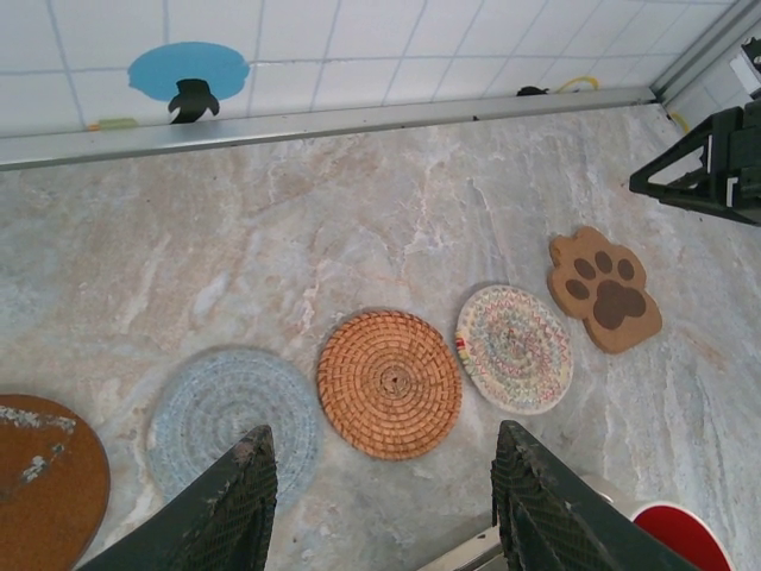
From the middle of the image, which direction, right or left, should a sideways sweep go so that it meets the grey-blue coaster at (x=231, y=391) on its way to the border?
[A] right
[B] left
B
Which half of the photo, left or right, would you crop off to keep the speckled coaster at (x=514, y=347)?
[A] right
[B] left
B
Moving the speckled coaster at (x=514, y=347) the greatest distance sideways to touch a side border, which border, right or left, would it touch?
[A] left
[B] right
A
